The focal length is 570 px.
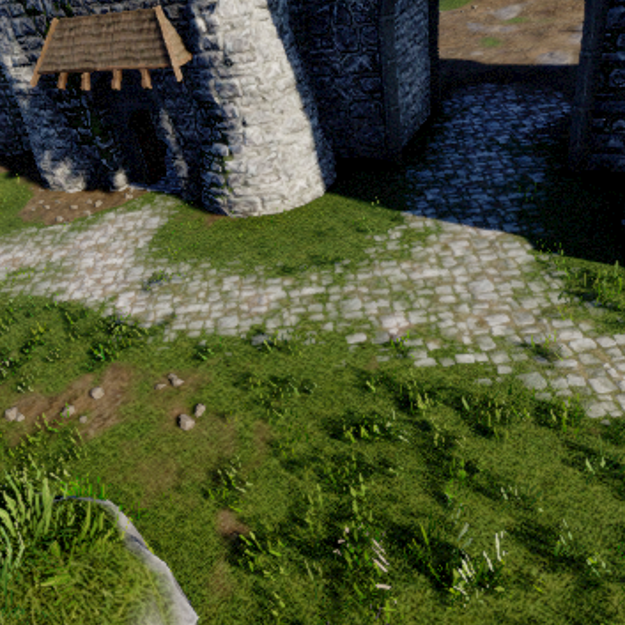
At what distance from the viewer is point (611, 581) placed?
7.85m

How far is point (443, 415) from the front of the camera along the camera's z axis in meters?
10.1

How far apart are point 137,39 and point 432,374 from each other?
38.1ft

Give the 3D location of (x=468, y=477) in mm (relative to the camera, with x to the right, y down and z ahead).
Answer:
(2305, 2462, 9164)

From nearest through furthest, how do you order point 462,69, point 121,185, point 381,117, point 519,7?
point 381,117, point 121,185, point 462,69, point 519,7

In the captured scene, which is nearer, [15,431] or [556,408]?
[556,408]

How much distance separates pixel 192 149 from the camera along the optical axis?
16.9 meters

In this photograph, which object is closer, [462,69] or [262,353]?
[262,353]

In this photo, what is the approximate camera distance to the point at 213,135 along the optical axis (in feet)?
51.9

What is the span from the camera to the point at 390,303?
12546 millimetres

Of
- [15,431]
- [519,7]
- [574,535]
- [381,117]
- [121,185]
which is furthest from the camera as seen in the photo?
[519,7]

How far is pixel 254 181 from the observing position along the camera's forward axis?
15768 millimetres

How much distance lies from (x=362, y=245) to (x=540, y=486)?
7.25 m

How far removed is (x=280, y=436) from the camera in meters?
10.2

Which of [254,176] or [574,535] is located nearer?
[574,535]

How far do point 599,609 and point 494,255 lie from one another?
7570mm

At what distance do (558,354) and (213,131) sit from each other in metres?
10.5

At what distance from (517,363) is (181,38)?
37.7 ft

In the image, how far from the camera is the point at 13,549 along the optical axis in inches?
200

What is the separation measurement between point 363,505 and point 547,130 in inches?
553

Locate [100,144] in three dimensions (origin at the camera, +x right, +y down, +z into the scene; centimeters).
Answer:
(-727, -576, 1827)

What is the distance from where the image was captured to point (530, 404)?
10.1 m

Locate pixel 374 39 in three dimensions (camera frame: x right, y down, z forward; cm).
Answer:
(170, -770, 1572)
